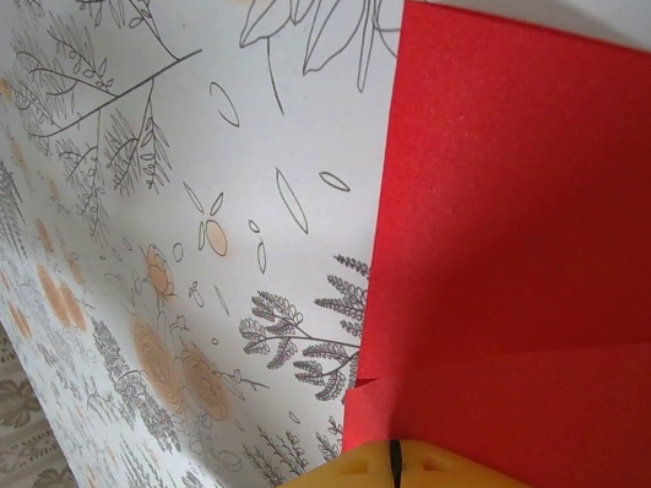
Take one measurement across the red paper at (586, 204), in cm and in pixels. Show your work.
Actual size: about 3.5 cm
Endpoints: (569, 346), (607, 45)
Size in pixels = sqrt((607 - 569)^2 + (346 - 45)^2) = 303 px
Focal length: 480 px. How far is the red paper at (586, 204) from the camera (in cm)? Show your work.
Distance = focal length * actual size / size in pixels = 480 * 3.5 / 303 = 5.5 cm
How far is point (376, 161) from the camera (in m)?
0.072
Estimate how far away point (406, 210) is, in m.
0.071
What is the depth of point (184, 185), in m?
0.118
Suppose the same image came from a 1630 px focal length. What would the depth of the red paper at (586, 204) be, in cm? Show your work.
Distance = focal length * actual size / size in pixels = 1630 * 3.5 / 303 = 18.8 cm
